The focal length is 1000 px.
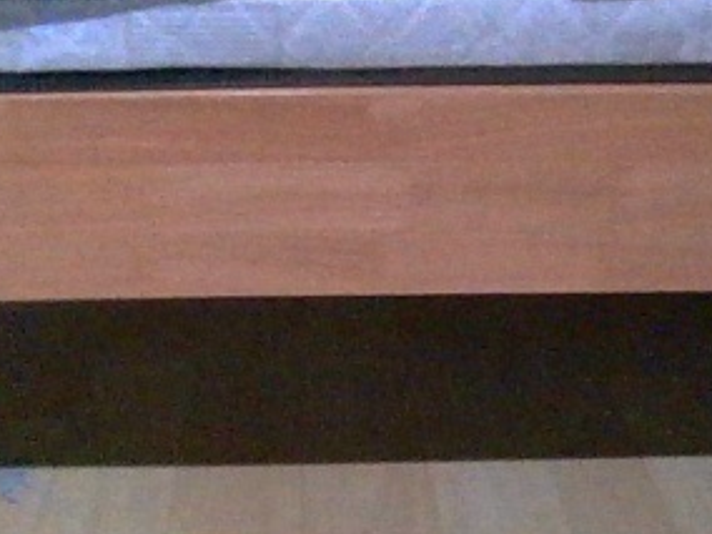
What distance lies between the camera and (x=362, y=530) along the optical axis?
940 millimetres

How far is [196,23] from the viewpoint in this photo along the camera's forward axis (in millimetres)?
770

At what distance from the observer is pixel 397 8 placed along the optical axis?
772 mm

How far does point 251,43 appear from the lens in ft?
2.560

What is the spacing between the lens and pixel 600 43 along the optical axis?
794 mm

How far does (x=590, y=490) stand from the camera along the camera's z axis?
995mm
